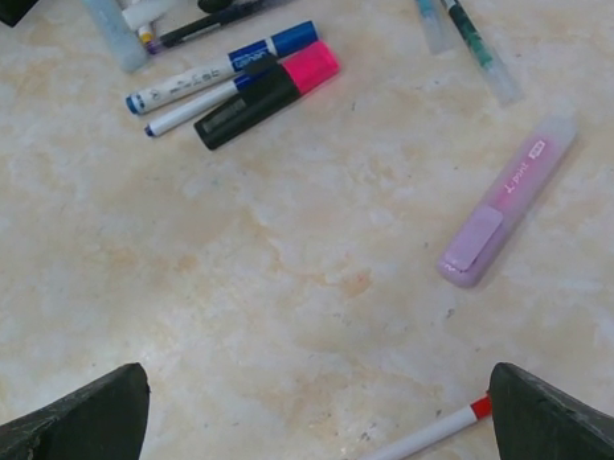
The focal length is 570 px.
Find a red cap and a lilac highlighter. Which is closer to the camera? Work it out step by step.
Red cap: at (311, 65), depth ≈ 38.3 cm
Lilac highlighter: at (475, 246), depth ≈ 31.5 cm
Compare the depths: 31.5 < 38.3
Answer: lilac highlighter
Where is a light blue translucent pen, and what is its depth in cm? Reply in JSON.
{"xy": [433, 25], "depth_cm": 38.8}
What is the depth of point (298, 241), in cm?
35.8
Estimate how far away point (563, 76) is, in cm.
35.9
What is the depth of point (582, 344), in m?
0.304
